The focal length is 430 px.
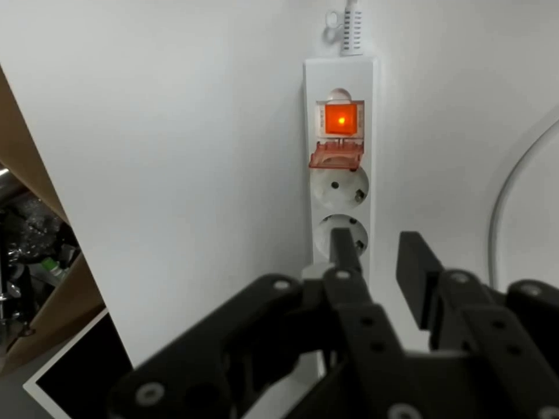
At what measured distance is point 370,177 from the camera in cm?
28.9

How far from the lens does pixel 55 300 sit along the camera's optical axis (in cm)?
88.9

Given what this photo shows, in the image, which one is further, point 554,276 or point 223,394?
point 554,276

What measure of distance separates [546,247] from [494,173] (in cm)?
7.0

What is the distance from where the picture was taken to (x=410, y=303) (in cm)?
15.1

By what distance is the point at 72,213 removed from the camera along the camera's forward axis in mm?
428

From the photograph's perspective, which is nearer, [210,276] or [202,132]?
[202,132]

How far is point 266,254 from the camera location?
1.249 ft

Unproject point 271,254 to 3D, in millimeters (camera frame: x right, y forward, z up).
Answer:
(-7, 380, -40)

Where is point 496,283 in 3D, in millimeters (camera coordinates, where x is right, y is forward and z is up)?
(172, 329, -58)

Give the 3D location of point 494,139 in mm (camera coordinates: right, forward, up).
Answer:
(150, 293, 49)

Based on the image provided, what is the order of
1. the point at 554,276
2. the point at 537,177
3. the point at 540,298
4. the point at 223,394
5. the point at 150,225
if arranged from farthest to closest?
the point at 150,225, the point at 554,276, the point at 537,177, the point at 540,298, the point at 223,394

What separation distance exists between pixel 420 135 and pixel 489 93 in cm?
5.2

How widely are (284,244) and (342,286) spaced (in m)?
0.252

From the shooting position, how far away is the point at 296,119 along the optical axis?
0.328 metres

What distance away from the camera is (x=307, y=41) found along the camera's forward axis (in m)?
0.305

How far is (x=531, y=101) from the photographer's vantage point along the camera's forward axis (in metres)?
0.278

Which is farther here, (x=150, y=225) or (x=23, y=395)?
(x=23, y=395)

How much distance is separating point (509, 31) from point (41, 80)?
1.218ft

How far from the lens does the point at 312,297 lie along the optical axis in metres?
0.125

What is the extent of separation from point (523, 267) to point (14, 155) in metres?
0.787

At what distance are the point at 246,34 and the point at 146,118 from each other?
114 mm

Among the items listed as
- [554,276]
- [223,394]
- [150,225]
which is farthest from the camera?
[150,225]
